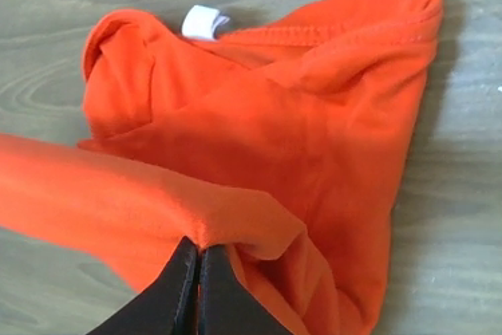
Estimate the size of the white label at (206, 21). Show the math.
Actual size ≈ 1.9 cm
Endpoints: (198, 38), (213, 8)
Size in the image = √((213 − 198)² + (38 − 8)²) = 34 px
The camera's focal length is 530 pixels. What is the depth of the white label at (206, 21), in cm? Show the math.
Distance from the camera = focal length × actual size / size in the image = 530 × 1.9 / 34 = 29.6 cm
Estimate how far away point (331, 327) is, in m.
0.233
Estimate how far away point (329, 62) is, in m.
0.244
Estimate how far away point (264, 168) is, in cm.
27.2
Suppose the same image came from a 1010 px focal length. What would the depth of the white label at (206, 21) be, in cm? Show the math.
Distance from the camera = focal length × actual size / size in the image = 1010 × 1.9 / 34 = 56.4 cm
